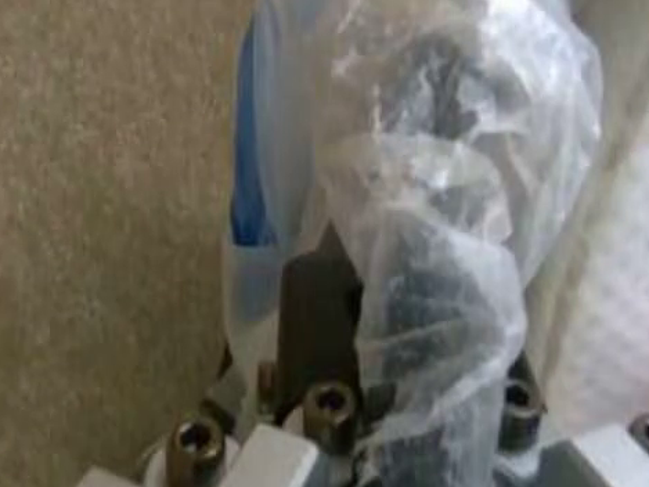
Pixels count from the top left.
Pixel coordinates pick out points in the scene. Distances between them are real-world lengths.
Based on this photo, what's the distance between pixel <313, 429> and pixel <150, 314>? Approx. 27.9 cm.
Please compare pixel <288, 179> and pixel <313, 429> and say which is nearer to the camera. Pixel <313, 429>.
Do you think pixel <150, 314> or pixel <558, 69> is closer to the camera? Pixel <558, 69>.
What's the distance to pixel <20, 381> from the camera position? Approx. 34.2 cm.
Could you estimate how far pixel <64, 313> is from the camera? Approx. 35.4 cm.
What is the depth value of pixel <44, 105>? Approx. 36.7 cm.
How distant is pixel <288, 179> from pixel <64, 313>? Approx. 25.1 cm.
